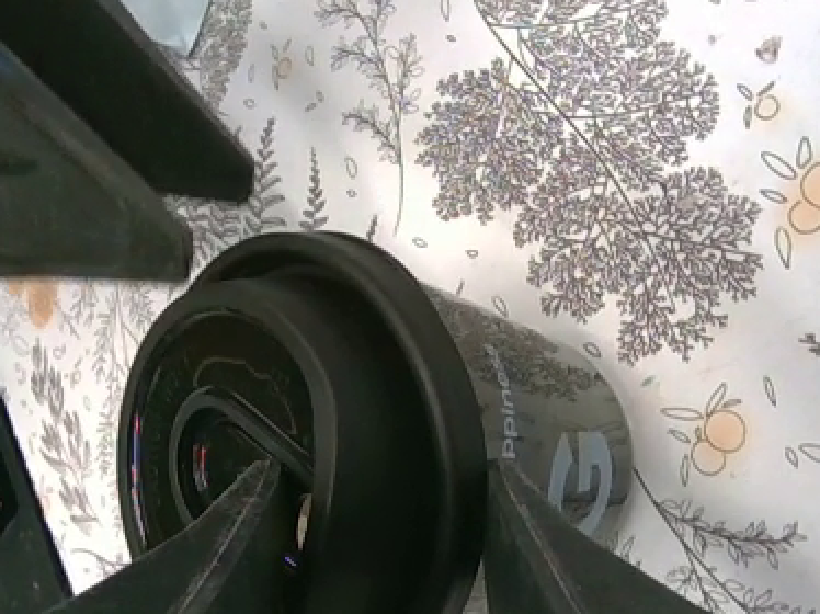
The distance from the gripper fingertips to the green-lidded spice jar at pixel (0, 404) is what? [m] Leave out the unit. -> not in view
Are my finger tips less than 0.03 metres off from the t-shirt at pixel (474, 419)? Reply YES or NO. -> not found
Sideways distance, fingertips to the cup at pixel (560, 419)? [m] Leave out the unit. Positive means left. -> -0.035
